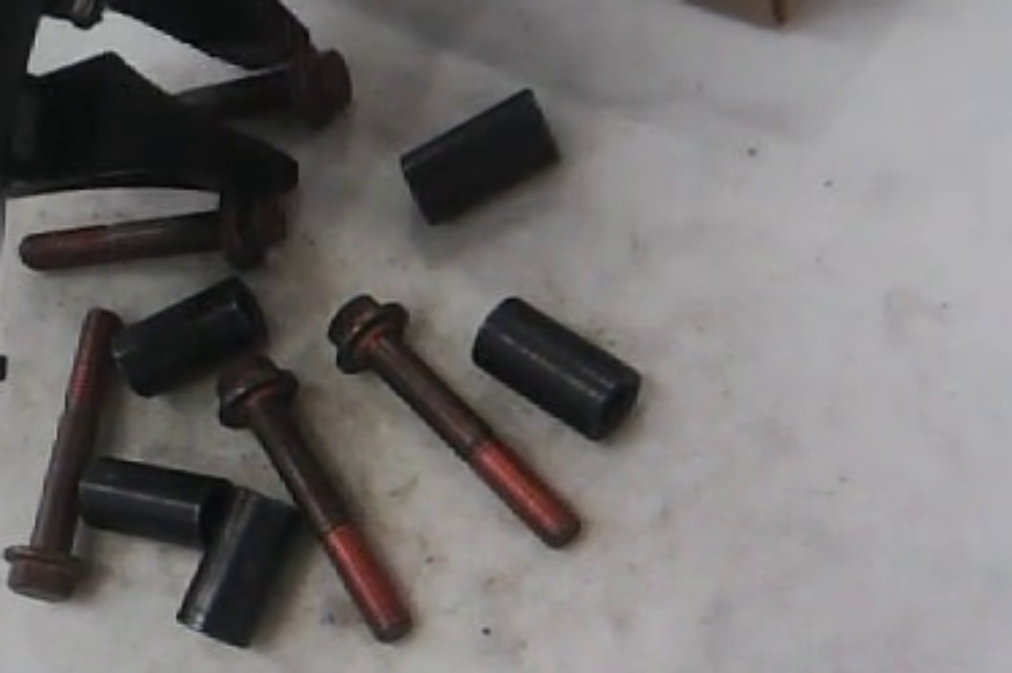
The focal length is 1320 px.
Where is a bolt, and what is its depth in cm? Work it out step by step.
Pixel: (364, 332)
Edge pixels: (342, 308), (572, 538)
Size in pixels = √((572 - 342)² + (538 - 308)²) = 325 px
True size ≈ 7.4 cm
Distance = focal length · true size / size in pixels = 1320 · 7.4 / 325 = 30.1 cm
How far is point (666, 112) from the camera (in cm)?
30.3
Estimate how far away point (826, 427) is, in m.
0.275
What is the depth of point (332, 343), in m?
0.317
